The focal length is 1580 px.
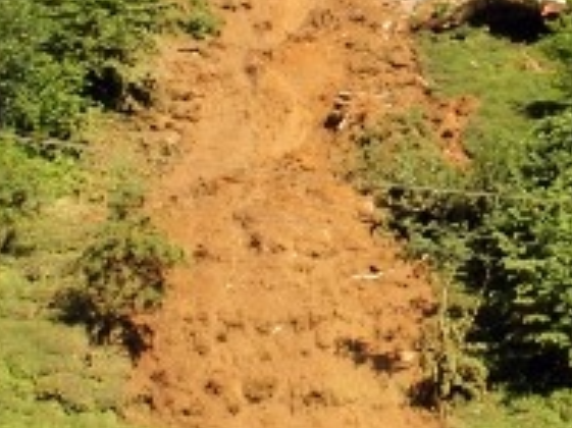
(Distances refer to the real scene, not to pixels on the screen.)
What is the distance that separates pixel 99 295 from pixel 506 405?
7663mm

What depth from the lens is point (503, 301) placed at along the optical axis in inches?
1114

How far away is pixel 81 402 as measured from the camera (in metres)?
26.8

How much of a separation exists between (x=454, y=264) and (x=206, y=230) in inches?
205

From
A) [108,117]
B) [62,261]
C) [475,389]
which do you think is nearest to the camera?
[475,389]

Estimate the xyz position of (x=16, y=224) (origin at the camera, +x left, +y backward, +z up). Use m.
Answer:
(5.34, -32.88, -0.19)

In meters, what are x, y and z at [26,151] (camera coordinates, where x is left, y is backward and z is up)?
(5.85, -37.18, 1.46)

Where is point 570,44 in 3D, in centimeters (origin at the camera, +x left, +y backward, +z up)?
(-766, -4209, 458)

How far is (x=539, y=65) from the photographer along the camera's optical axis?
139ft

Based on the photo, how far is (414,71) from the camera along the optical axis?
42.4 meters

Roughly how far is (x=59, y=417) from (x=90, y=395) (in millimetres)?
1051

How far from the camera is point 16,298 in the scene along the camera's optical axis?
101 feet

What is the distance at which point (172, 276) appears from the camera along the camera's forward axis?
98.1ft

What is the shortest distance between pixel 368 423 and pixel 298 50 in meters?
19.6

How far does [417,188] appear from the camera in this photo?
32.0 metres

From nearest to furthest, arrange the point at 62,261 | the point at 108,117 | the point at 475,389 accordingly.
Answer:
the point at 475,389 → the point at 62,261 → the point at 108,117

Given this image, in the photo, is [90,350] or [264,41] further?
[264,41]

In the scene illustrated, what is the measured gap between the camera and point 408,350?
28.3m

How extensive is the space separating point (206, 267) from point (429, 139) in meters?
8.73

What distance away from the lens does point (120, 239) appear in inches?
1143

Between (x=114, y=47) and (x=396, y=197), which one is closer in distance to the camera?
(x=396, y=197)

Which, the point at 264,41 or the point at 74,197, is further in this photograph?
the point at 264,41

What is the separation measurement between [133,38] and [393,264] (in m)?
13.8
